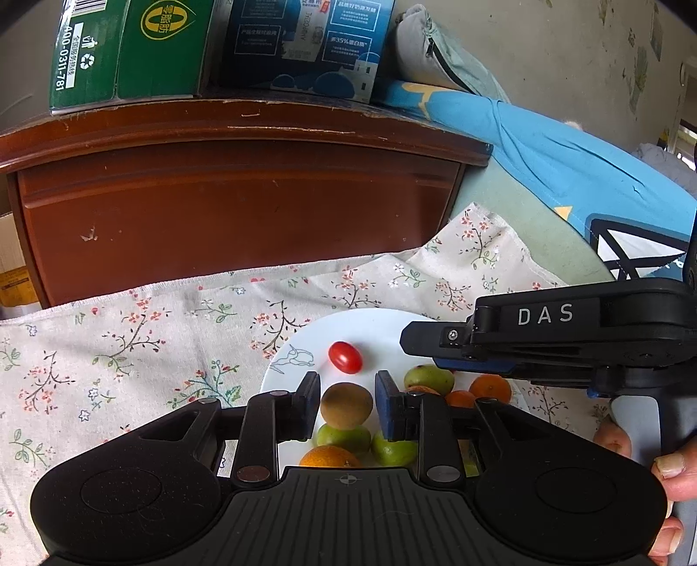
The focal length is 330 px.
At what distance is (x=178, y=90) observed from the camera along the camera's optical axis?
0.15m

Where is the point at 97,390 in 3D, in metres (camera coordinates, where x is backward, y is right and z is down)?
(-0.170, -0.176, 0.063)

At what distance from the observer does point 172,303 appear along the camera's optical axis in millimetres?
241

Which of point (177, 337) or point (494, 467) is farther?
point (177, 337)

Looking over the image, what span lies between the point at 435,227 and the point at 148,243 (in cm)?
31.2

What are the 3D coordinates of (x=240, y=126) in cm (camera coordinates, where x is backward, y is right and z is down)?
(-19.1, -7.5, -11.9)

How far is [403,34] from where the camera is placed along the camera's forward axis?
346 mm

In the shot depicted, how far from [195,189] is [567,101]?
125.5cm

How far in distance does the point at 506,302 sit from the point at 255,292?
0.22 metres

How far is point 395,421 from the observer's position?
0.10m

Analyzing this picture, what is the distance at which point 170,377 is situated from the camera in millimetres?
197

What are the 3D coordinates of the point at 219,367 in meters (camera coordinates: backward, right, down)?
(-0.217, -0.093, 0.048)

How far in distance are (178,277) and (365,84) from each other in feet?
1.20

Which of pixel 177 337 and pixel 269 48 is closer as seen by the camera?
pixel 177 337

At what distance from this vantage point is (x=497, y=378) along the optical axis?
0.22 meters

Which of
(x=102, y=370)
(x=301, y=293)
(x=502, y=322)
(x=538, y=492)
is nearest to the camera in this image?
(x=538, y=492)

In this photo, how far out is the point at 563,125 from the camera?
9.72 inches

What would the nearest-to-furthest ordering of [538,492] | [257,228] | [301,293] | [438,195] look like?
[538,492], [257,228], [301,293], [438,195]

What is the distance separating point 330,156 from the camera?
0.833 feet

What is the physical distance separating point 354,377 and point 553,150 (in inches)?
11.39

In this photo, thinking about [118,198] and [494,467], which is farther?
[118,198]

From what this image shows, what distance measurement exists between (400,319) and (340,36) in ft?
1.31

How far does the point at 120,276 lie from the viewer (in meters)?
0.23
